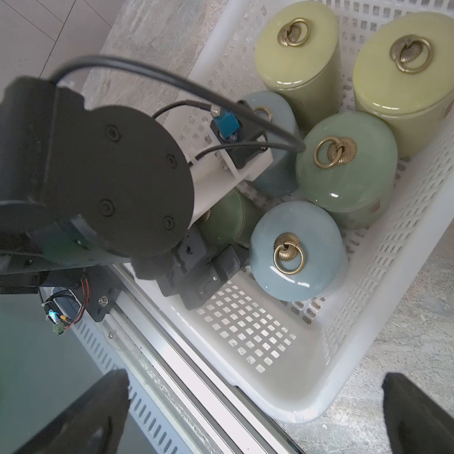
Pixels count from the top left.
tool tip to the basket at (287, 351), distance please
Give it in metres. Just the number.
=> 0.178
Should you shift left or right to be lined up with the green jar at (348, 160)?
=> right
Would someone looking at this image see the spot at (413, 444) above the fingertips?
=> no
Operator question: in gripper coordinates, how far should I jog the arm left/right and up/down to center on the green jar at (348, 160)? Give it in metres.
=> right 0.072 and up 0.039
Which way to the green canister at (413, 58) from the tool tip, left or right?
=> right
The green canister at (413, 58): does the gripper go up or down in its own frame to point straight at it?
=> up
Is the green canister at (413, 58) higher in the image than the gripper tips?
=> yes
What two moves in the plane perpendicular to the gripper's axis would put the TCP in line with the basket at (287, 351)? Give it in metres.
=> right 0.030 and down 0.128
